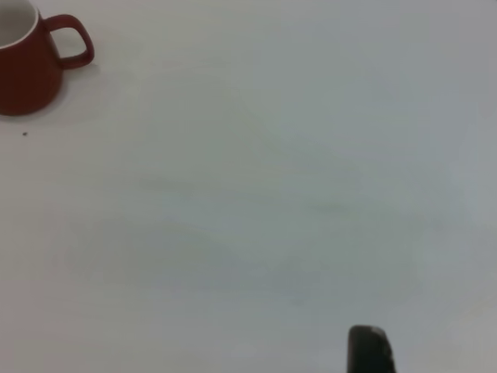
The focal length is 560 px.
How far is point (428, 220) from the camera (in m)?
0.534
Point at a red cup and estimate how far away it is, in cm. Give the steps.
Position in the image: (17, 66)
Edges: (39, 11), (39, 109)
Apparent span = 109 − 11 = 98 px
Physical span ≈ 9.1 cm
Distance = focal length × physical span / apparent span = 560 × 9.1 / 98 = 52.0 cm
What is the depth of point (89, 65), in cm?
58.8
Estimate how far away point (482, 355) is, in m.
0.473
